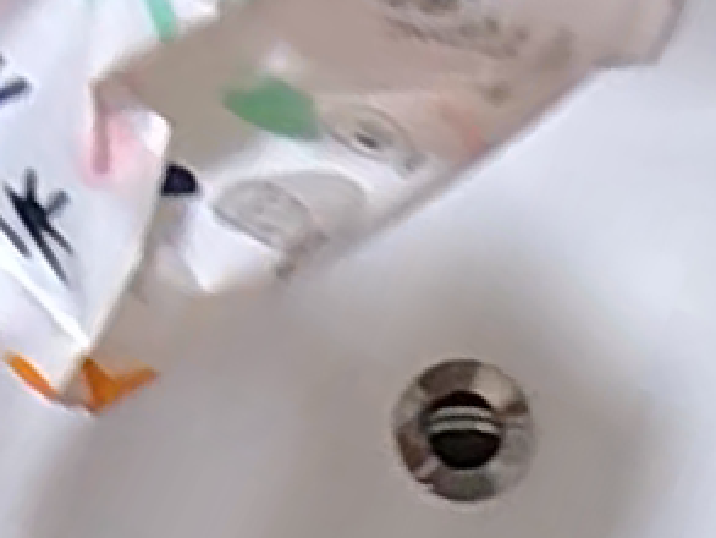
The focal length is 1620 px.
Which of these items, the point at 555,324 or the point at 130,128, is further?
the point at 555,324

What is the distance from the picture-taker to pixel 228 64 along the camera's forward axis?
1.027 feet

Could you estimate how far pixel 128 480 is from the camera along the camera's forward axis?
27.07 inches

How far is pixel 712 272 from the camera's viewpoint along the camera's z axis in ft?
2.272

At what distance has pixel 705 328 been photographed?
0.694 meters

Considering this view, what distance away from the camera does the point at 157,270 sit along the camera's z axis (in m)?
0.284

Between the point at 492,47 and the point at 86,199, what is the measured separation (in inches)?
3.61

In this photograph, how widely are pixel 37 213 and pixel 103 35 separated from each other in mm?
32

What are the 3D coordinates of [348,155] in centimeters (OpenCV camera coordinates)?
(-0.2, -2.3, 33.0)

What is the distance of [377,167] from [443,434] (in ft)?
1.278

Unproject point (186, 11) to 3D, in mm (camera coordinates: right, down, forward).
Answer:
(-30, -45, 281)

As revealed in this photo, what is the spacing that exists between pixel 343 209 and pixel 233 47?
0.039 meters

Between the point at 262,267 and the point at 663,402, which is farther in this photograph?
the point at 663,402

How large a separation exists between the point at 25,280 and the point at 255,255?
45 mm

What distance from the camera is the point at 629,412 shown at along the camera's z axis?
2.305 ft

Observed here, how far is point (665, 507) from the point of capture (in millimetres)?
689

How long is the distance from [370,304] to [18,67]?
0.447 metres

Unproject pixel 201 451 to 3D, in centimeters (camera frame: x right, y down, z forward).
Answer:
(-6.7, 7.8, 69.7)

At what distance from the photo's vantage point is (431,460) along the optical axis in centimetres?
70.8

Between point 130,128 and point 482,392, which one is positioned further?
point 482,392

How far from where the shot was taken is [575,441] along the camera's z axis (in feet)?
2.310
